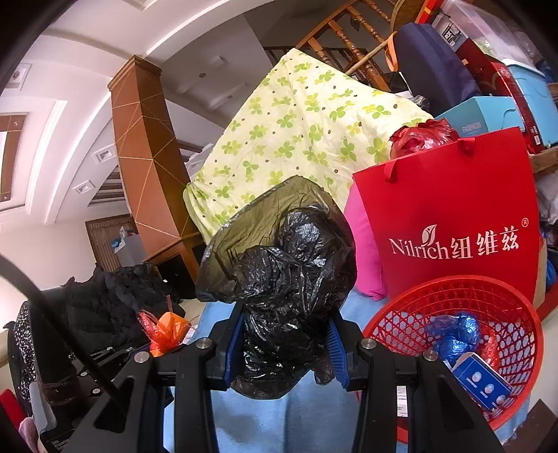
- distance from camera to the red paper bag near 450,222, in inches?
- 9.8 inches
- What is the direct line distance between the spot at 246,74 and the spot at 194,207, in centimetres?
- 271.5 centimetres
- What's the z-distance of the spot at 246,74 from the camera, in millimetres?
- 2535 millimetres
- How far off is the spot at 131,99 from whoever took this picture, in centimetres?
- 111.5 centimetres
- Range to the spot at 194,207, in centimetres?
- 133.9 centimetres
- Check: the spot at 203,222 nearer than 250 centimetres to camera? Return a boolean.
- true
